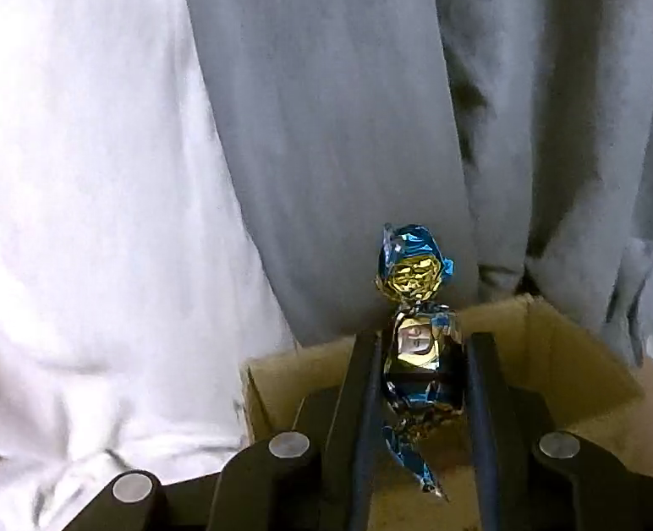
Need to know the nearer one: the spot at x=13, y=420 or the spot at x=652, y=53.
Measured from the camera, the closer of the spot at x=13, y=420 and the spot at x=652, y=53 is the spot at x=652, y=53.
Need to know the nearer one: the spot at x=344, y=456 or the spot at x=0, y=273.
Measured from the camera, the closer of the spot at x=344, y=456 and the spot at x=0, y=273 is the spot at x=344, y=456.
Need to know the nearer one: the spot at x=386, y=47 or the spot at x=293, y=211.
Measured from the camera, the closer of the spot at x=386, y=47 and the spot at x=293, y=211 is the spot at x=386, y=47.
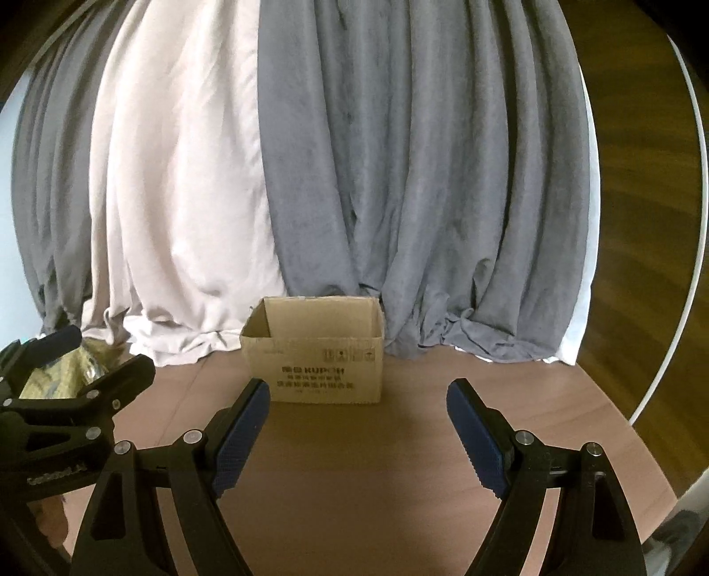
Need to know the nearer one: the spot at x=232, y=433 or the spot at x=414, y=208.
Measured from the camera, the closer of the spot at x=232, y=433 and the spot at x=414, y=208 is the spot at x=232, y=433.
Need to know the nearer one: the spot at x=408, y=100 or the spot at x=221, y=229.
Measured from the camera, the closer of the spot at x=408, y=100 and the spot at x=221, y=229 is the spot at x=408, y=100.
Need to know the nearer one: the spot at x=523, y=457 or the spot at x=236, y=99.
Measured from the camera, the closer of the spot at x=523, y=457 and the spot at x=236, y=99 is the spot at x=523, y=457.
